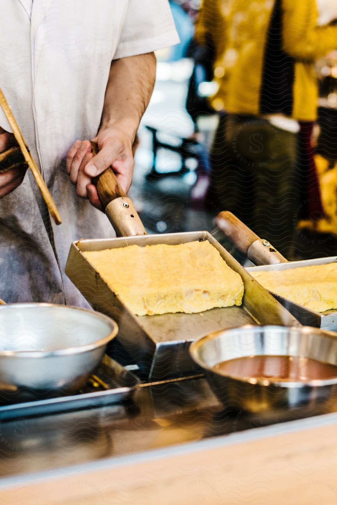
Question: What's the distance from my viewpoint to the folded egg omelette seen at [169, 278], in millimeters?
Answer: 934 millimeters

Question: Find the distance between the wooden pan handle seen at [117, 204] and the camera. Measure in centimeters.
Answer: 101.2 centimeters

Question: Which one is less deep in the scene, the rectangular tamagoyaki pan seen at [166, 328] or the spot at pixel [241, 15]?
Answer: the rectangular tamagoyaki pan seen at [166, 328]

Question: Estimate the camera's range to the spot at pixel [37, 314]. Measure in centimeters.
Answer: 84.2 centimeters

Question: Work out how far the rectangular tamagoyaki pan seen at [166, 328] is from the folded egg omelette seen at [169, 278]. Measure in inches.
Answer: 3.1 inches

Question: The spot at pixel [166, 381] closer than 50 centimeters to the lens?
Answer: no

